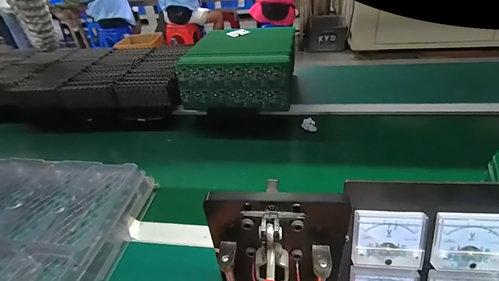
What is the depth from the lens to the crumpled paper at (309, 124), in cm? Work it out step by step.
Opposite edges: (300, 125), (315, 125)
Real size parallel to the image plane ≈ 3.9 cm
Size in pixels = 315 - 300 = 15 px
Focal length ≈ 280 px
Depth = focal length × real size / size in pixels = 280 × 3.9 / 15 = 72.8 cm
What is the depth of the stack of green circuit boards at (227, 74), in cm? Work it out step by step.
Opposite edges: (174, 67), (294, 67)
Real size parallel to the image plane ≈ 36.7 cm
Size in pixels = 294 - 174 = 120 px
Depth = focal length × real size / size in pixels = 280 × 36.7 / 120 = 85.6 cm
